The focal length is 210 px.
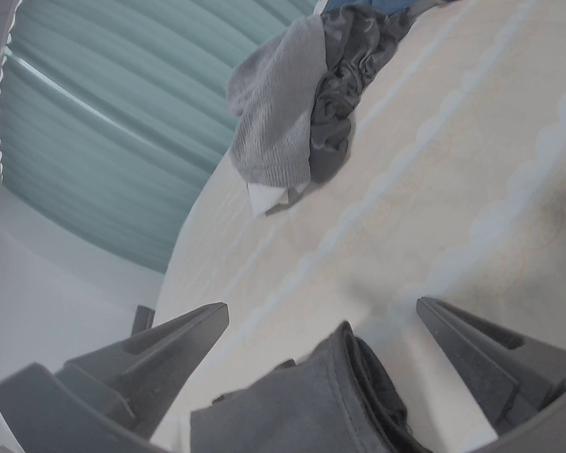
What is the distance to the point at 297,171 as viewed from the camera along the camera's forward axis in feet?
0.580

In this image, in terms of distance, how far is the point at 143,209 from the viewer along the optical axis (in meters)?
1.797

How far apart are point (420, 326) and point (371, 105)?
200 mm

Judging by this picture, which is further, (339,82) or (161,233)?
(161,233)

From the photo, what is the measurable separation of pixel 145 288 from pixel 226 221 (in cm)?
250.9

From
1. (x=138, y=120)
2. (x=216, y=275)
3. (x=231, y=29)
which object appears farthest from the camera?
(x=138, y=120)

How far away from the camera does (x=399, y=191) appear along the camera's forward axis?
0.119 m

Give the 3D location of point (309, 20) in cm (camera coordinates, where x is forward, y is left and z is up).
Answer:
(16.0, -2.0, 22.5)

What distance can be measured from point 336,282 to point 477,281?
0.287ft

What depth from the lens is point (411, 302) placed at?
0.297ft

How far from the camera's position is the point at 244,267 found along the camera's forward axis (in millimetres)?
277

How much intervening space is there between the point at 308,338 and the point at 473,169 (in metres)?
0.151

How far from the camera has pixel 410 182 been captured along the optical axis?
0.114 meters

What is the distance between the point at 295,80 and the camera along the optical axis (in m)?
0.173

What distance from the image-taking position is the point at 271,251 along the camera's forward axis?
0.231 metres

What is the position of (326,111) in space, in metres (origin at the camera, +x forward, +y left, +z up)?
(0.183, -0.041, 0.114)

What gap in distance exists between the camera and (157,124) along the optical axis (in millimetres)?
1306

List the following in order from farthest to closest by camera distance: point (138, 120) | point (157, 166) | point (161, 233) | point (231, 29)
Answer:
1. point (161, 233)
2. point (157, 166)
3. point (138, 120)
4. point (231, 29)

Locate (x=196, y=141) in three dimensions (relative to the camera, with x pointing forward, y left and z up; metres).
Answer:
(1.431, 0.664, 0.614)

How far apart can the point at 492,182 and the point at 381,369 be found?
4.39 inches

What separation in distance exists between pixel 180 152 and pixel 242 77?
1.516 m

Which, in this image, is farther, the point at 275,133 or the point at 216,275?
the point at 216,275

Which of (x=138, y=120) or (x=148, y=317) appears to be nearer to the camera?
(x=138, y=120)
